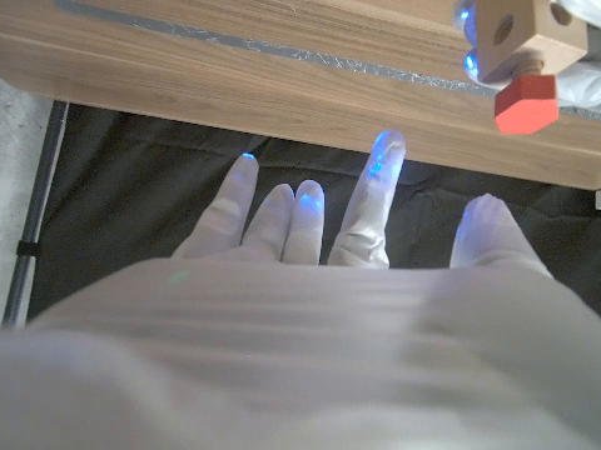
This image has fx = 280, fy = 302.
The camera is separated from the surface at 65,174 by five hundred sixty-one millimetres.
The camera is separated from the surface at 314,143 by six hundred six millimetres.
The camera is separated from the surface at 559,279 by six hundred eighty-one millimetres.
The camera is separated from the surface at 178,110 by five hundred forty millimetres.
The camera is separated from the surface at 314,99 by four hundred forty-seven millimetres.
The camera is separated from the surface at 426,166 by six hundred fifty millimetres.
The range from the camera to the surface at 169,208 is five hundred seventy-six millimetres.
